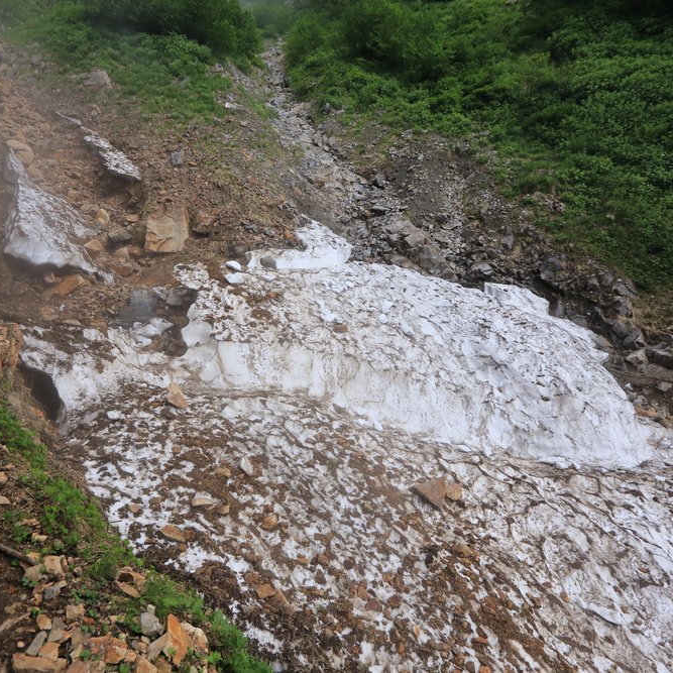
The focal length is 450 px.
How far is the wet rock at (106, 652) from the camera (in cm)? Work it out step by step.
Opposite edges: (88, 639), (127, 658)
Real size ≈ 28.4 cm
Size in the image = √((127 - 88)² + (658 - 639)²) = 43 px
Depth = focal length × real size / size in the image = 450 × 28.4 / 43 = 297.2 cm
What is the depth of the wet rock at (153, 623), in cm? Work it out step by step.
Opposite edges: (151, 604), (151, 637)
Real size ≈ 24.0 cm
Size in the image = 637 - 604 = 33 px
Depth = focal length × real size / size in the image = 450 × 24.0 / 33 = 327.3 cm
